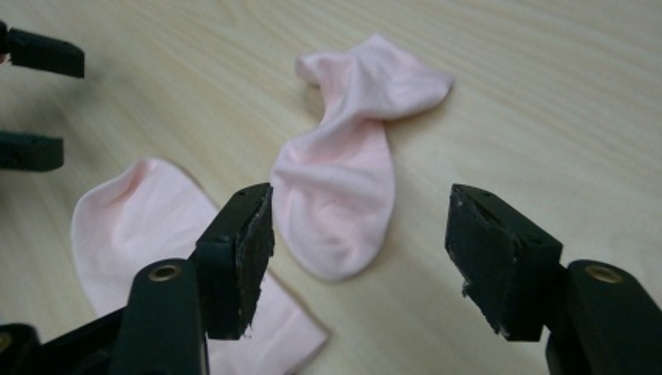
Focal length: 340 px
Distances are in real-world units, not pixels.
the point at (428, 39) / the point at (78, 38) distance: 295 millimeters.
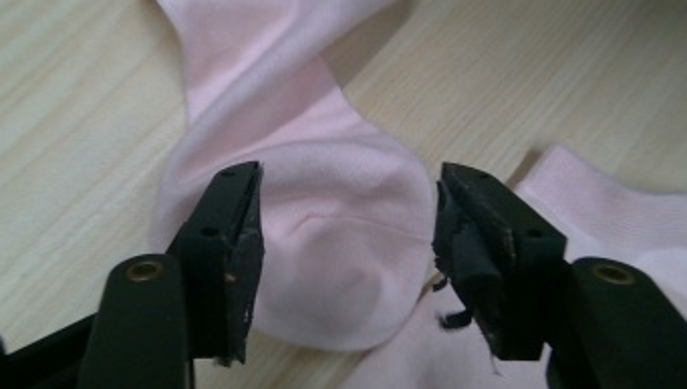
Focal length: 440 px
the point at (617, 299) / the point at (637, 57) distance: 143 millimeters.
